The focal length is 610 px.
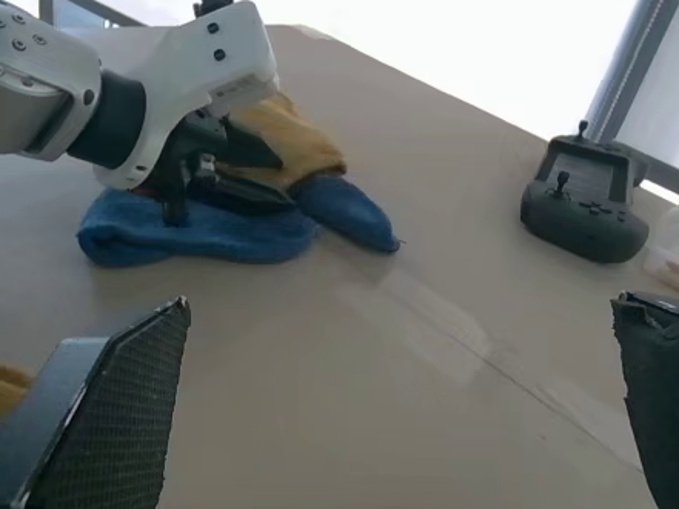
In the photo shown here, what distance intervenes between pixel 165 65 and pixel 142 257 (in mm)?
103

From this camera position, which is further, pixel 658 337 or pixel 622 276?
pixel 622 276

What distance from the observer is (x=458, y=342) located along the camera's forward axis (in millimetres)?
336

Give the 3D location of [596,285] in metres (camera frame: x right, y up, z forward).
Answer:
(0.181, -0.022, 0.426)

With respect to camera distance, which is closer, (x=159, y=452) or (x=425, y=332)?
(x=159, y=452)

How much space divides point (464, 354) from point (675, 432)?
0.823ft

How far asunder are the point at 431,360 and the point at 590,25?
623 millimetres

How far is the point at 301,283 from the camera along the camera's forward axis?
1.149ft

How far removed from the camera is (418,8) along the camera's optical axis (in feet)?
2.925

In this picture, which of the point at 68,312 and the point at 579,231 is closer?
the point at 68,312

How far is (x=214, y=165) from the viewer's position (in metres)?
0.363

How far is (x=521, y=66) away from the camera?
2.709ft

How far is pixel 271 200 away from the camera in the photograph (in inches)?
14.91

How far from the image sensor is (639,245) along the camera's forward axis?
435mm

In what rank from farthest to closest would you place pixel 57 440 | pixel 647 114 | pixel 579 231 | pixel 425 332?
pixel 647 114
pixel 579 231
pixel 425 332
pixel 57 440

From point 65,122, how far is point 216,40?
8.2 centimetres

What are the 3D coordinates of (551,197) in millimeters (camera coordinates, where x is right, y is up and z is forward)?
(160, 43, 454)

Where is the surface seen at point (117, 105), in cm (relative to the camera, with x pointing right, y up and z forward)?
(-11.0, 7.4, 29.9)

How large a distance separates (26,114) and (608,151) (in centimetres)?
48.9

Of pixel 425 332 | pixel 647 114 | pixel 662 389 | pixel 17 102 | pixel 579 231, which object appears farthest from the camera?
pixel 647 114

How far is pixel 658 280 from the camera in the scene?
1.461 feet

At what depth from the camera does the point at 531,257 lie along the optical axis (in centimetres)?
44.0

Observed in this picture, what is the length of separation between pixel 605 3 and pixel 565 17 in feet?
0.164
